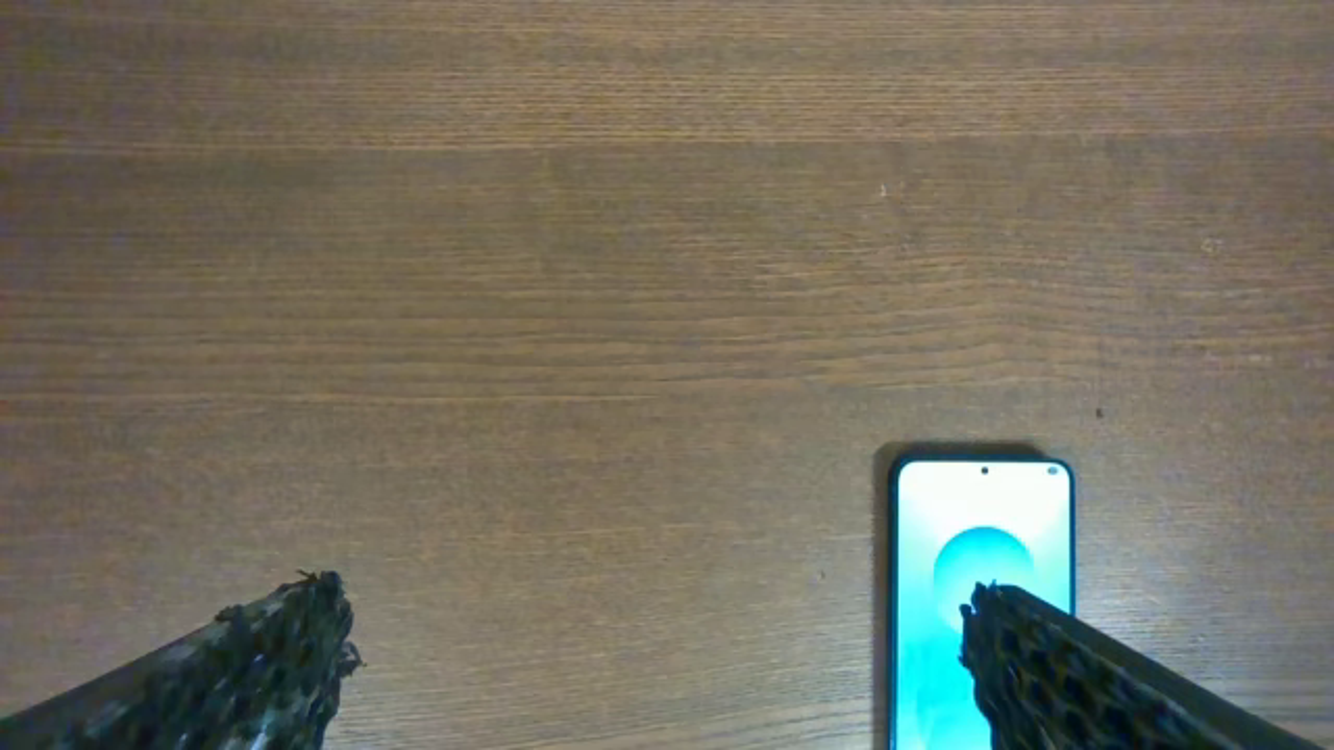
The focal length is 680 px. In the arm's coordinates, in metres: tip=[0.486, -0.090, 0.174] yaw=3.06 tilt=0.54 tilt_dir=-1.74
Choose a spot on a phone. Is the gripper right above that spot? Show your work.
Phone: pixel (980, 509)
Spot straight below the gripper: (641, 496)
Gap right in the image: about 0.139 m
Gap up in the image: about -0.005 m
Image right, in the arm's axes = (cos(yaw), sin(yaw)) = (cos(3.06), sin(3.06)) = (-0.997, 0.082)
Image up, in the arm's axes = (-sin(yaw), cos(yaw)) = (-0.082, -0.997)
Move = gap right * image right + gap up * image up = 0.139 * (-0.997, 0.082) + (-0.005) * (-0.082, -0.997) = (-0.138, 0.016) m
Target = tip + move = (0.486, -0.090) + (-0.138, 0.016) = (0.348, -0.074) m
Length of the move = sqrt((-0.138)^2 + 0.016^2) = 0.139 m
Lined up (within 0.02 m)? 0.139 >= 0.02, so no
